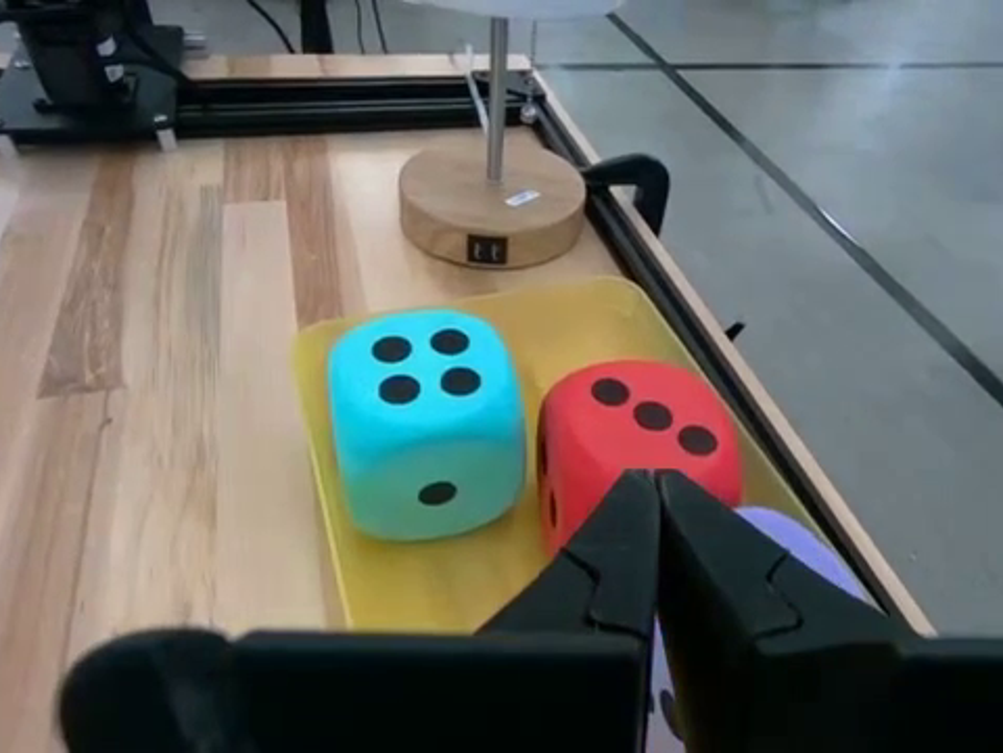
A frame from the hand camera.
Is the cyan die near (423,375) narrow enough for fingers limited to a 10 centimeters opening? Reply YES or NO.
Answer: YES
On screen, is the cyan die near (423,375) positioned down or up compared with the yellow tray near (431,586)?
Answer: Up
Going by the picture alone, is the yellow tray near (431,586) up or down from the red die near (632,411)? One word.
Answer: Down
The red die near (632,411) is where the cyan die near (423,375) has to end up. Which way does it move, left or right?
Answer: Right
Seen in the photo, is the yellow tray near (431,586) positioned left or right of the red die near (632,411)?
Answer: Left
